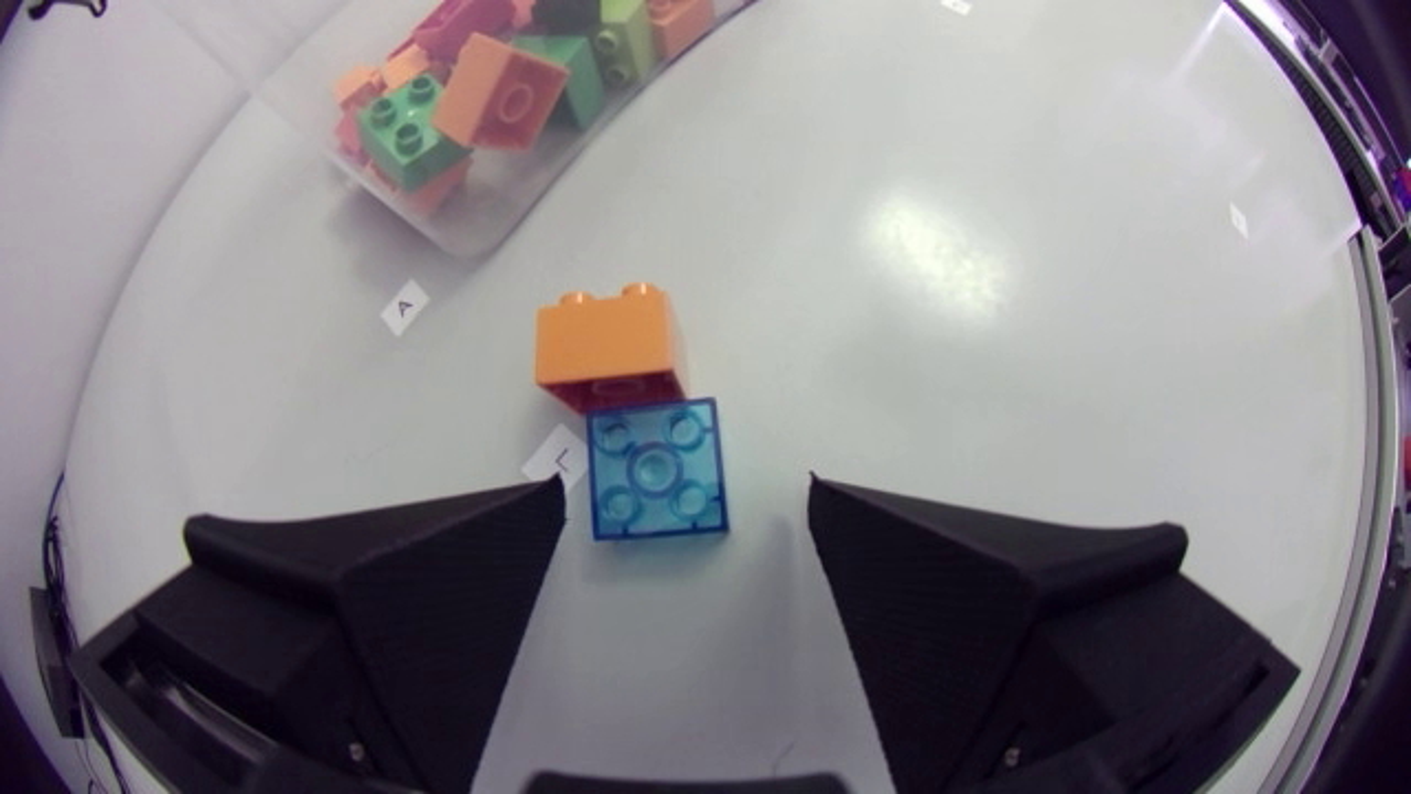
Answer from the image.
the translucent blue four-stud brick at (x=658, y=470) width (millimetres): 30
the orange two-stud brick at (x=607, y=351) depth (millimetres): 109
camera-to-translucent blue four-stud brick at (x=658, y=470) distance (millimetres): 112
3D distance between the translucent blue four-stud brick at (x=658, y=470) and the orange two-stud brick at (x=607, y=351) (millimetres): 29
